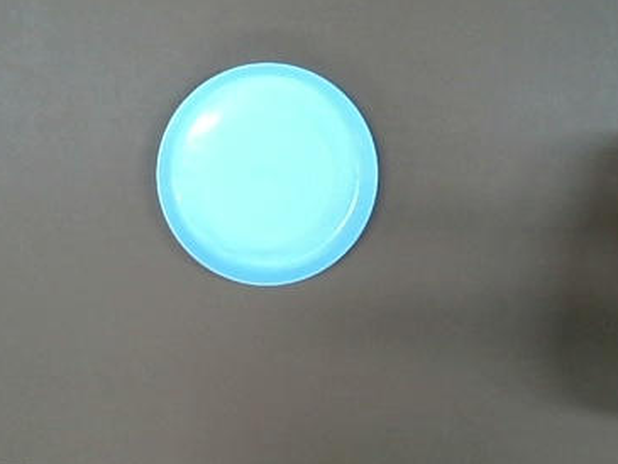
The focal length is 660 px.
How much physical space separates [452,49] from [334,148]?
129 millimetres

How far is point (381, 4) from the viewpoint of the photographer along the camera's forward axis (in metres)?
0.559

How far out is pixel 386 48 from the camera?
56.4 centimetres

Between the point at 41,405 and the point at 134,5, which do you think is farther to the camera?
the point at 41,405

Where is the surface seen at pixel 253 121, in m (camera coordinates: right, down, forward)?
(-0.048, -0.094, 0.560)

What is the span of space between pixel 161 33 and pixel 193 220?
0.160 metres

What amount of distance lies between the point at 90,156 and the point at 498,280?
37.6 centimetres

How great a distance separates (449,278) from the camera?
0.594m

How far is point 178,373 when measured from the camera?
590 mm

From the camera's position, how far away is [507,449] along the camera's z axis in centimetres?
61.9

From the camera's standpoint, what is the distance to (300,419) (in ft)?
1.979

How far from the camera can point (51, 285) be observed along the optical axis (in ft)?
1.881

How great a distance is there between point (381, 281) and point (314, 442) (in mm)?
164

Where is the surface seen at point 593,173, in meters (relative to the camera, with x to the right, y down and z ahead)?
(0.247, -0.050, 0.589)

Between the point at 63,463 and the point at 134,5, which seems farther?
the point at 63,463

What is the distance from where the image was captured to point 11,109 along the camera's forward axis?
0.552 m

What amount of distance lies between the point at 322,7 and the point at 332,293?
0.803ft

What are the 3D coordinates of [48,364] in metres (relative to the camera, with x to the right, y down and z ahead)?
(-0.239, 0.122, 0.582)

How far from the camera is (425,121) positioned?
0.574 m

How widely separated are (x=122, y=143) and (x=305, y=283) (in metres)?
0.201

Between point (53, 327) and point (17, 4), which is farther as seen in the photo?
point (53, 327)
